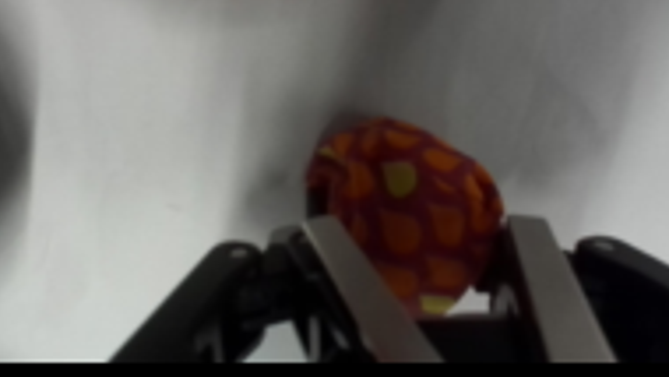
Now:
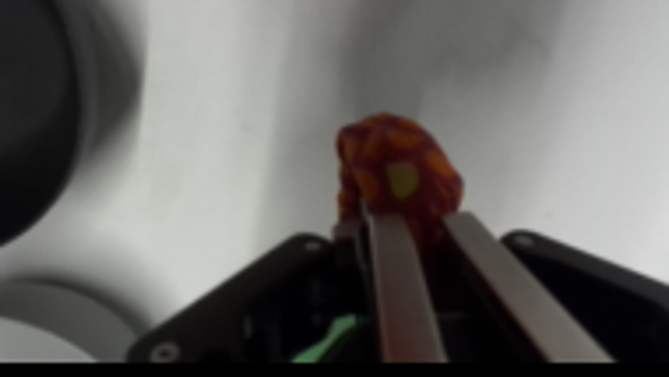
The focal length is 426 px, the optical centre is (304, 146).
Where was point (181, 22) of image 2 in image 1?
[83, 68]
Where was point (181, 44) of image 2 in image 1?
[83, 96]
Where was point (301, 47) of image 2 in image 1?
[246, 105]
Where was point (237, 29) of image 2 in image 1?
[160, 80]
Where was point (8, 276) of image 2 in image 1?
out of view
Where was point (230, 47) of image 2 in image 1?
[151, 103]
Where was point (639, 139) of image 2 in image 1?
out of view
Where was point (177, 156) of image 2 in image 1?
[80, 244]
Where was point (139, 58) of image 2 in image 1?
[25, 114]
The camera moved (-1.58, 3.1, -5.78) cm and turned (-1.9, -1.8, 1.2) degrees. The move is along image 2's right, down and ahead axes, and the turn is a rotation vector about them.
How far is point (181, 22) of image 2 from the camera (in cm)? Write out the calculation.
Same point in image 1: (83, 68)
Lens distortion: small
Corrected for the turn = (83, 68) rotated by (1.9, 1.8, -1.2) degrees = (97, 59)
Shift in x = 97 − 181 = -84 px
Pixels from centre = 97 − 304 = -207 px
Depth = (focal length × move right − pixels from centre × move ahead) / shift = (426 × (-1.58) − (-207) × (-5.78)) / (-84) = (-673.08 − 1196.46) / (-84) = -1869.54 / (-84) = 22.3 cm
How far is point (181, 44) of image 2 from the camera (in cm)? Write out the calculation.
Same point in image 1: (83, 96)
Lens distortion: small
Corrected for the turn = (83, 96) rotated by (1.9, 1.8, -1.2) degrees = (98, 87)
Shift in x = 98 − 181 = -83 px
Pixels from centre = 98 − 304 = -206 px
Depth = (focal length × move right − pixels from centre × move ahead) / shift = (426 × (-1.58) − (-206) × (-5.78)) / (-83) = (-673.08 − 1190.68) / (-83) = -1863.76 / (-83) = 22.5 cm
